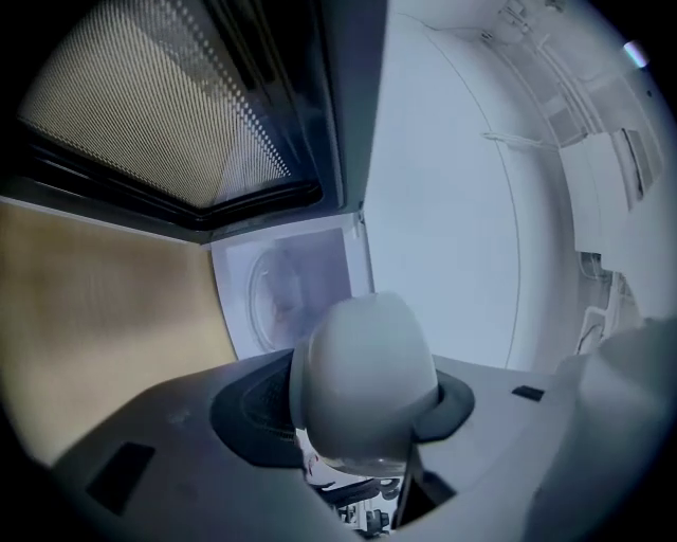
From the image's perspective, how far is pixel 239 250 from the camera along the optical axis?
0.695 ft

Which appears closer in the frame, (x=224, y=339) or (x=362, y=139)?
(x=362, y=139)

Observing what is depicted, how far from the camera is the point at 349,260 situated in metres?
0.194

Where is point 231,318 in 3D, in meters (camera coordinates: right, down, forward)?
(-0.165, 0.074, 0.208)

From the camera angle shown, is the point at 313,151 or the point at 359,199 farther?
the point at 359,199

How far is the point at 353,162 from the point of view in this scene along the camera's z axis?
0.301 ft

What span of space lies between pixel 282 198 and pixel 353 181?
0.069m

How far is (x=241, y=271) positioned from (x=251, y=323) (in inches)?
3.21

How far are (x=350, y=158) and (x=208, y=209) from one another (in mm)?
143

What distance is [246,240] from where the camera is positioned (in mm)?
187

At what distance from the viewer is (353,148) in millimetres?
79

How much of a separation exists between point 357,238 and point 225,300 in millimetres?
207

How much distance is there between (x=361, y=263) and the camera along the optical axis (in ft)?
0.633

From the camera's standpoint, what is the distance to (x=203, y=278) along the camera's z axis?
189mm

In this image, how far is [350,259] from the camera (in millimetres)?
194

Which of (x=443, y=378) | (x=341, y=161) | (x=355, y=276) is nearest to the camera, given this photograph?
(x=443, y=378)

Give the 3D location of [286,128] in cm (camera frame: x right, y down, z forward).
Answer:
(-2.9, -7.4, 6.6)
